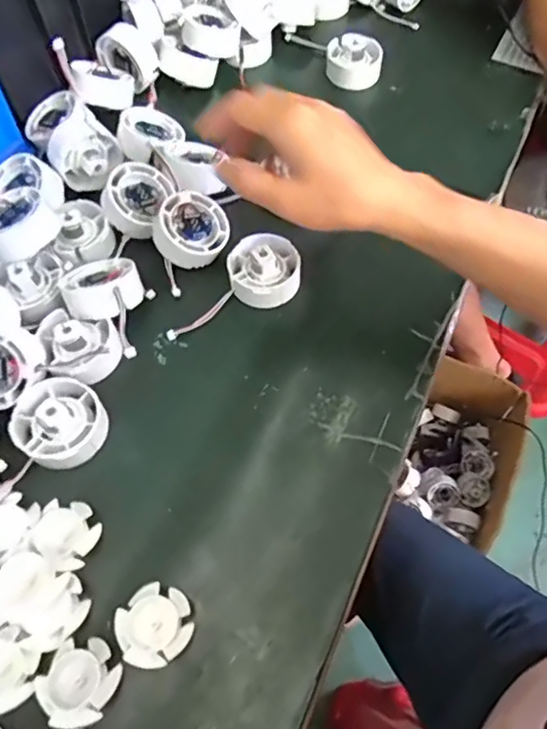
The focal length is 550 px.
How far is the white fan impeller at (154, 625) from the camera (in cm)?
30.8
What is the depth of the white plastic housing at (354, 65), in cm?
55.2
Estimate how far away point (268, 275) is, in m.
0.41
